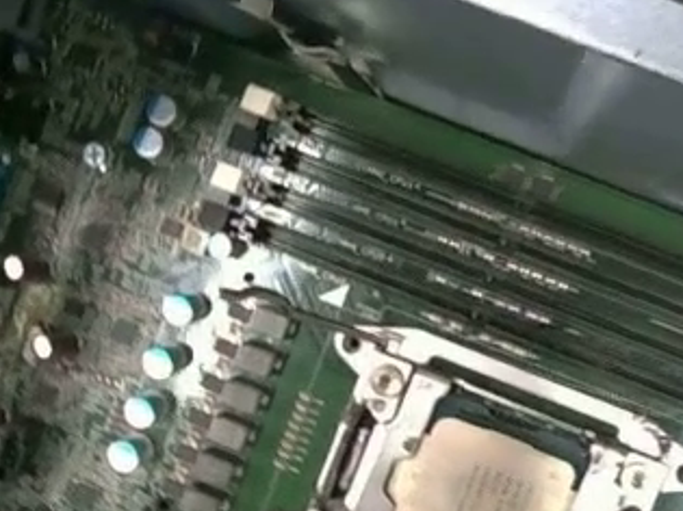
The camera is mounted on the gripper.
please estimate depth for the surface at 98,358 Depth: 9.6 inches.
How much distance lies between the surface at 510,269 and the cpu at 475,505, point to point? Estimated: 2.4 inches.
I'm wondering how far the surface at 207,399 is from the surface at 76,509. Looks like 1.9 inches.
What depth would a depth sensor at the camera report for the cpu at 475,505? It's 8.6 inches away.
What's the distance to the surface at 462,198 from the camera position? Somewhere near 8.9 inches.
distance camera the surface at 68,338 9.5 inches from the camera.
